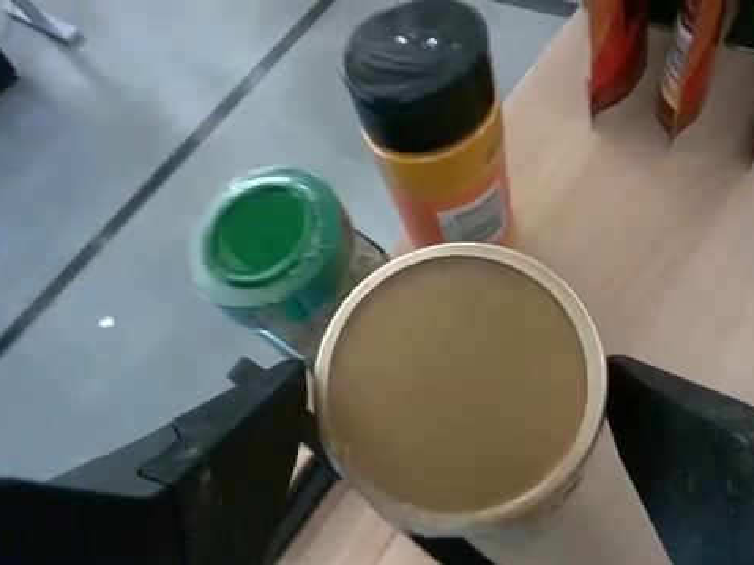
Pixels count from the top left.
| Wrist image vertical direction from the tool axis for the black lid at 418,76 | Up. |
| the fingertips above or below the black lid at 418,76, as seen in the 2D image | Below. |
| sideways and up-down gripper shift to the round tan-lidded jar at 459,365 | Right 0.1 cm, up 0.7 cm. |
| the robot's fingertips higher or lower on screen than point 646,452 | Higher. |
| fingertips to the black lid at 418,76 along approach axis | 5.8 cm. |
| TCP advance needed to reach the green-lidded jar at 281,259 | 2.9 cm. |
